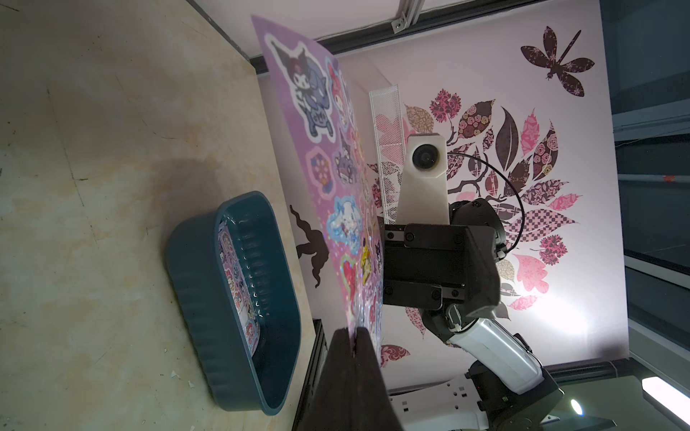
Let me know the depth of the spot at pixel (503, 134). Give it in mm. 696 mm
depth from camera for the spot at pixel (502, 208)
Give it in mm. 722 mm
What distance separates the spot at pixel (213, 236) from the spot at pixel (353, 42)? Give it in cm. 63.7 cm
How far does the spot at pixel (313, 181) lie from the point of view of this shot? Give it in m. 0.073 m
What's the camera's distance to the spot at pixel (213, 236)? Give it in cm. 23.0 cm
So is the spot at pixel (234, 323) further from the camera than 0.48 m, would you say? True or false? false
